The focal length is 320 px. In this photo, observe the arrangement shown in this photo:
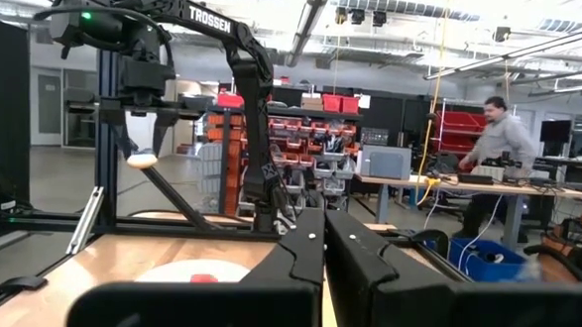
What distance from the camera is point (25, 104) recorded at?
8.458 feet

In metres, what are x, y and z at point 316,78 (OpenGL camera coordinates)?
(0.386, 1.274, -4.796)

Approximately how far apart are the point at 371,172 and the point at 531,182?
67.03 inches

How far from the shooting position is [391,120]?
458.6cm

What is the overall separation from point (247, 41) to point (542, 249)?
283.4 centimetres

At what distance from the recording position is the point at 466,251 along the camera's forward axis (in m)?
2.60

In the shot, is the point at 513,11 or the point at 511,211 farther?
the point at 513,11

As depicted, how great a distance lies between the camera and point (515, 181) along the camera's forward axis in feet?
9.23

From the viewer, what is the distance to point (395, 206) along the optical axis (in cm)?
378.5

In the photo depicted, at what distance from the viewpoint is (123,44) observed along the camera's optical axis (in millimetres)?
440

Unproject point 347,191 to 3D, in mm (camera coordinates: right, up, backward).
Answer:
(425, -212, -2412)

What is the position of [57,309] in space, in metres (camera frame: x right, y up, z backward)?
(-0.321, -0.200, -0.436)

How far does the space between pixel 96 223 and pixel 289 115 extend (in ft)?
5.93

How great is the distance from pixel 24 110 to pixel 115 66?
2.61 metres

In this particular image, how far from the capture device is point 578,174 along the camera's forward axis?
11.870 ft

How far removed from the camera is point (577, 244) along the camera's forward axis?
2.25 m

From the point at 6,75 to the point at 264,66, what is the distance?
8.950ft

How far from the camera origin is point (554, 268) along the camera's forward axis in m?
2.31

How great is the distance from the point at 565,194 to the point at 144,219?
3.20 m

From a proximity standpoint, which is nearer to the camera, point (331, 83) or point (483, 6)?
point (483, 6)

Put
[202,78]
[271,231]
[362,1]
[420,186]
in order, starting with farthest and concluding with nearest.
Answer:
[202,78] → [362,1] → [420,186] → [271,231]

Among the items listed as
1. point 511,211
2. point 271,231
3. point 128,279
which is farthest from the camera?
point 511,211

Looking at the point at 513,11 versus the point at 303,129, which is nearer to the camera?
the point at 303,129
